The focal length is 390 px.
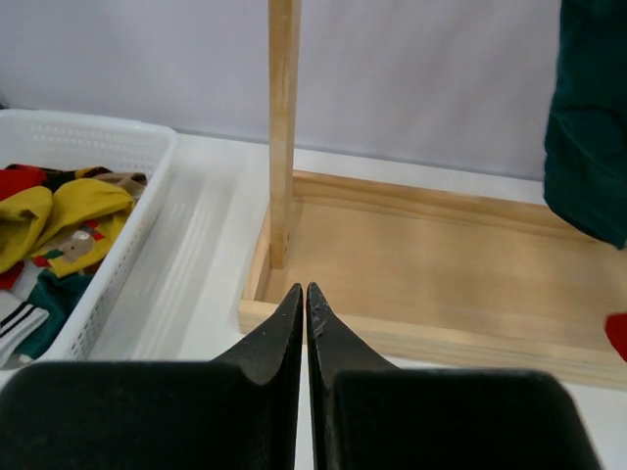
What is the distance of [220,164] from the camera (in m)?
0.627

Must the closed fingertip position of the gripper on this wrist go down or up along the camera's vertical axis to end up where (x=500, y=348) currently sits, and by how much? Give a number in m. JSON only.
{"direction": "down", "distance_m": 0.091}

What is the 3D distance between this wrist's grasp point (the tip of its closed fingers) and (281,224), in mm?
284

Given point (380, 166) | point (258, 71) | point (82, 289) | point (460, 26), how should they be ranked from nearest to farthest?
point (82, 289) < point (460, 26) < point (258, 71) < point (380, 166)

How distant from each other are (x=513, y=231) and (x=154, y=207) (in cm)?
50.7

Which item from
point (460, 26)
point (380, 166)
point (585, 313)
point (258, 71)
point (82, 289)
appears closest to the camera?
point (82, 289)

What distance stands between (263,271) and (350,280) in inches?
4.50

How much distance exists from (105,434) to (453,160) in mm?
715

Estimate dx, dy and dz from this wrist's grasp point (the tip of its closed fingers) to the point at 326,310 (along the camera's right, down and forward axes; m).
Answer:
(0.008, 0.002, -0.033)

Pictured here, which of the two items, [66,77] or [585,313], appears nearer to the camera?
[585,313]

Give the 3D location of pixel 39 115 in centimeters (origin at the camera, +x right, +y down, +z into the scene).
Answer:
(-36.3, -16.3, 50.3)

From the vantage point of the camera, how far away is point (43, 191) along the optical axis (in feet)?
1.420

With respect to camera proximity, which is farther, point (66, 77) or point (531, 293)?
point (66, 77)

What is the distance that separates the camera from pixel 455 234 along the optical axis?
21.64 inches

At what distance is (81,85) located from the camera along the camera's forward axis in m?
0.663

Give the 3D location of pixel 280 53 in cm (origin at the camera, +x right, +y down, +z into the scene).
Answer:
(-2.4, -13.8, 28.6)

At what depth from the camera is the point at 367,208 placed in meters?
0.562

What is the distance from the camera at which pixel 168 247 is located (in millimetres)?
506

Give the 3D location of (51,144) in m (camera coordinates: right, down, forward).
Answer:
(-0.359, -0.129, 0.520)

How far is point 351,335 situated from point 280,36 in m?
0.250

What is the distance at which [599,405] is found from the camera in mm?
403

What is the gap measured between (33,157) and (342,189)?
0.433 m

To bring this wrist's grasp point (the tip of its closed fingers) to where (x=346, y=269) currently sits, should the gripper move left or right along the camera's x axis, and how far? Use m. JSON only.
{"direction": "right", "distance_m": 0.046}

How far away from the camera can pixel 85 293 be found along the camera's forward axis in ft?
1.093

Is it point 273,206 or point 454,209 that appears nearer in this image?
point 273,206

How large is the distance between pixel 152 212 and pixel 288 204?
0.198 m

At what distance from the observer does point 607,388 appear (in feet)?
1.364
